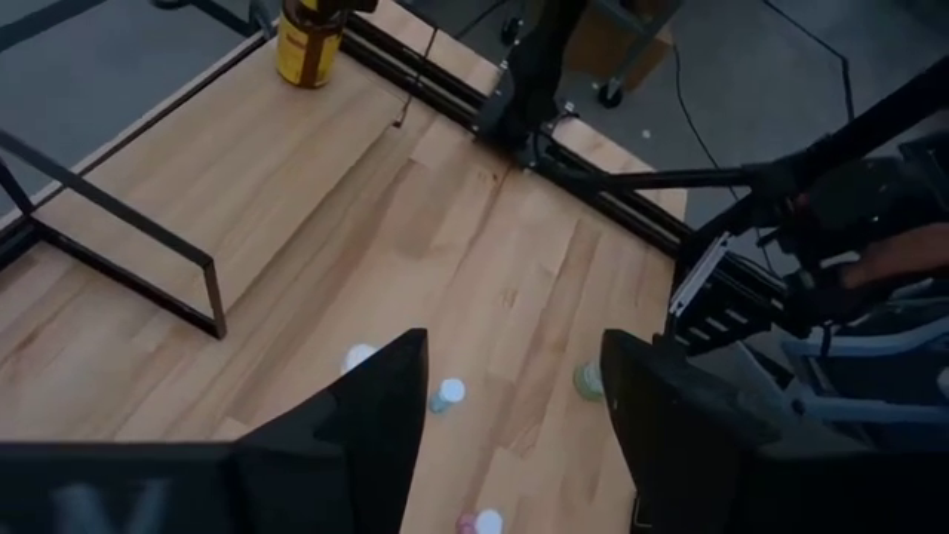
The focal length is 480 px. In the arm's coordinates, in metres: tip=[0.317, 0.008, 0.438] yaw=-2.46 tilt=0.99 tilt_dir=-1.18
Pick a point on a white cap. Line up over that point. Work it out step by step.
White cap: pixel (452, 386)
Where the gripper would land: (307, 528)
Offset right in the picture ≈ 0.118 m
Offset up in the picture ≈ 0.134 m
Picture right, in the arm's axes = (cos(yaw), sin(yaw)) = (cos(-2.46), sin(-2.46)) = (-0.777, -0.630)
Picture up, in the arm's axes = (-sin(yaw), cos(yaw)) = (0.630, -0.777)
Move = offset right × picture right + offset up × picture up = 0.118 × (-0.777, -0.630) + 0.134 × (0.630, -0.777) = (-0.007, -0.178) m
Goal = tip + move = (0.317, 0.008) + (-0.007, -0.178) = (0.310, -0.170) m
Length of the move = √((-0.007)² + (-0.178)²) = 0.178 m
Lined up before moving (within 0.02 m)? 0.178 ≥ 0.02, so no
